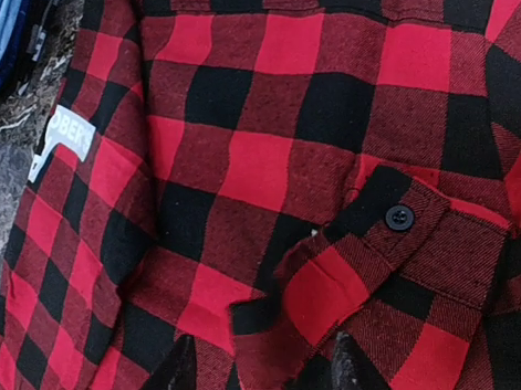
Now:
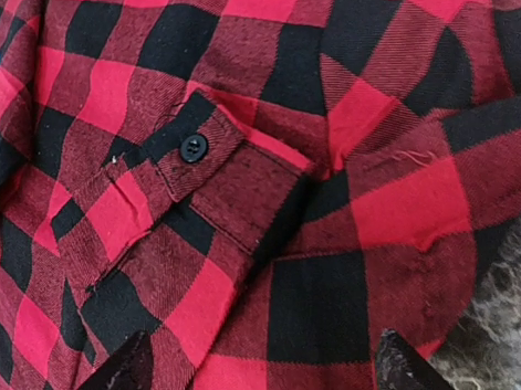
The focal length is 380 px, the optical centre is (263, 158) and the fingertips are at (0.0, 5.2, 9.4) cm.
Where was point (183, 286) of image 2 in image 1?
[402, 355]
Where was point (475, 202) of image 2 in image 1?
out of view
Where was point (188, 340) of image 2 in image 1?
out of view
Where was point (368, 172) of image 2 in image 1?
out of view
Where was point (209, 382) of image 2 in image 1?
out of view
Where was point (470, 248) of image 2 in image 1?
out of view
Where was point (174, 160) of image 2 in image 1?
[383, 231]
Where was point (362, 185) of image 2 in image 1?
out of view
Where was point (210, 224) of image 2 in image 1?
[429, 288]
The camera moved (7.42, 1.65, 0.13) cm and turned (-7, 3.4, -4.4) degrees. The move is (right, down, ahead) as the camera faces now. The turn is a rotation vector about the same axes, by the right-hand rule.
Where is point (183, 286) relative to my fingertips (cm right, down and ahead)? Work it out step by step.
In image 1: (402, 355)
Lens distortion: too large to triangulate
Depth by eye ≈ 14.5 cm
Right of the camera ≈ -3.2 cm
Down from the camera ≈ 5.2 cm
From the fingertips = (right, down, depth) − fingertips = (-3.2, 5.2, 14.5) − (0.0, 5.2, 9.4) = (-3.2, 0.0, 5.1) cm
Between the fingers? no
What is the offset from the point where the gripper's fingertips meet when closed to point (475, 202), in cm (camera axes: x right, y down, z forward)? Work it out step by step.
In image 1: out of view, so can't triangulate
Depth by eye ≈ 10.5 cm
Right of the camera ≈ 6.6 cm
Down from the camera ≈ 1.4 cm
From the fingertips = (right, down, depth) − fingertips = (6.6, 1.4, 10.5) − (0.0, 5.2, 9.4) = (6.6, -3.8, 1.1) cm
Between the fingers? no
